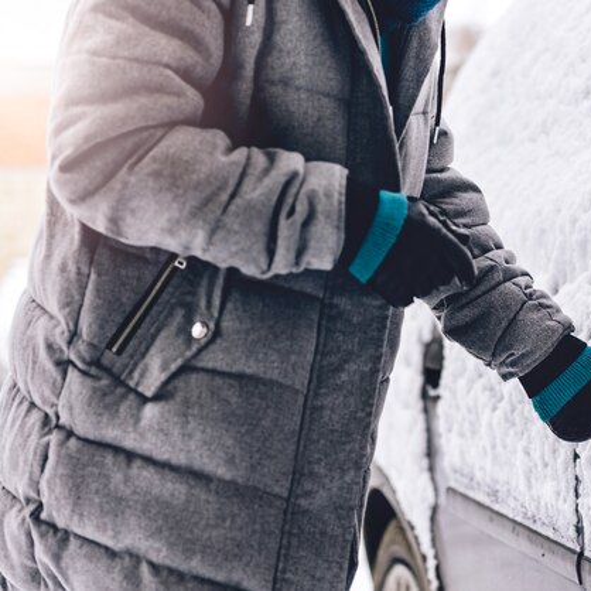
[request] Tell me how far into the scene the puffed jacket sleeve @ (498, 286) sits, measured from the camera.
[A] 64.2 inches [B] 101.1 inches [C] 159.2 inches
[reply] A
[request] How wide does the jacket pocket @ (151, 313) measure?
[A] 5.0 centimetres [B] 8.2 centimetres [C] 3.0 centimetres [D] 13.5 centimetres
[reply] D
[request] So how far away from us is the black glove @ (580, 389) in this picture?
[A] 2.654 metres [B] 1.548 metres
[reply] B
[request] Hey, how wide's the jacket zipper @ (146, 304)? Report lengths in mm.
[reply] 15 millimetres.
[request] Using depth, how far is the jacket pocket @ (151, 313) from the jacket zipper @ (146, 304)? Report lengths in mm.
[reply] 10 millimetres.
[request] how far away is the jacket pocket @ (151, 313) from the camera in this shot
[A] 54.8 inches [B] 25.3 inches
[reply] A
